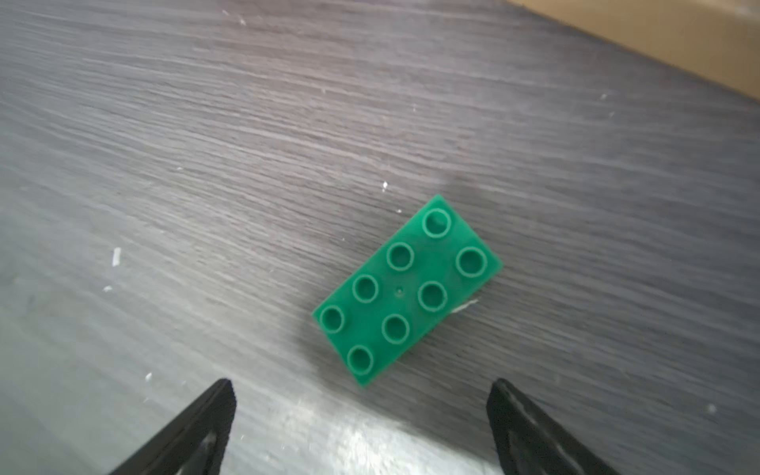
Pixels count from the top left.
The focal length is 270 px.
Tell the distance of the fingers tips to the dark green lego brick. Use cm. 4.8
